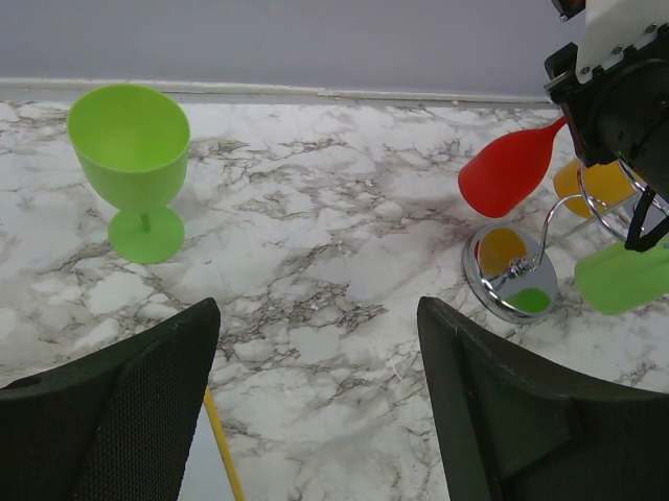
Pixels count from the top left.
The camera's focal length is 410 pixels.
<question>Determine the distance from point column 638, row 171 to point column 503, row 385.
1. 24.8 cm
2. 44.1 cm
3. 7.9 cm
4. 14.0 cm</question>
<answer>1</answer>
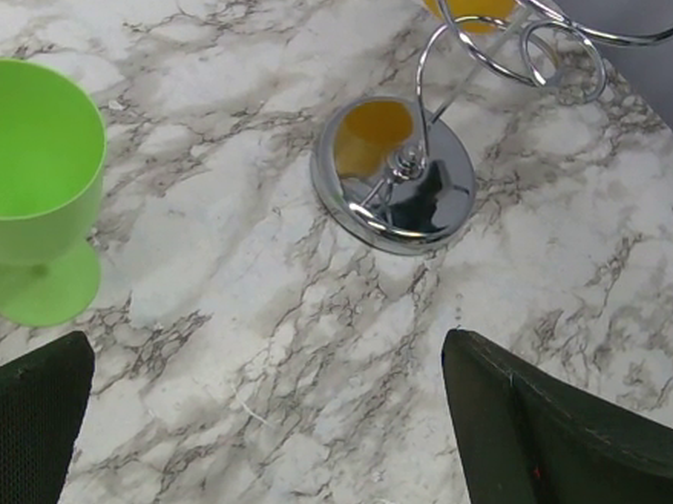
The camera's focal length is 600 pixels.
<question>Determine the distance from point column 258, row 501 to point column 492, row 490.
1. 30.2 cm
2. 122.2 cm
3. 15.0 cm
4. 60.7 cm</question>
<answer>1</answer>
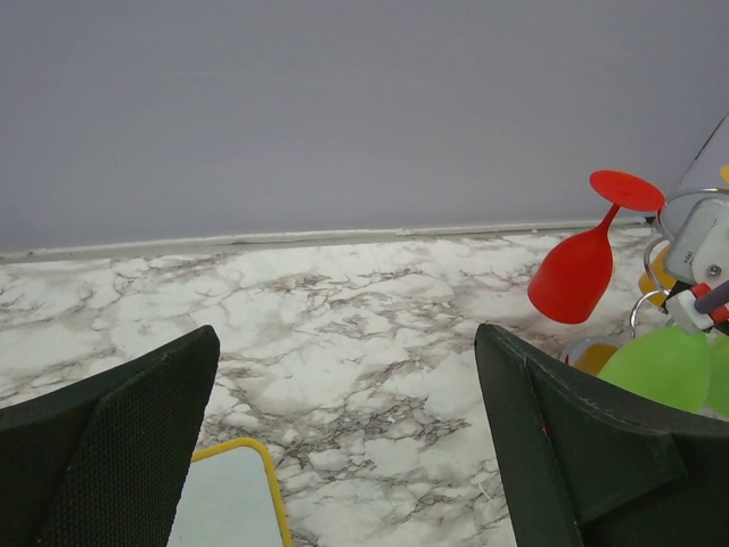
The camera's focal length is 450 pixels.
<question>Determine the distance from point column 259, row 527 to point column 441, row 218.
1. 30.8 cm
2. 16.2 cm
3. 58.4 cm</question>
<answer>3</answer>
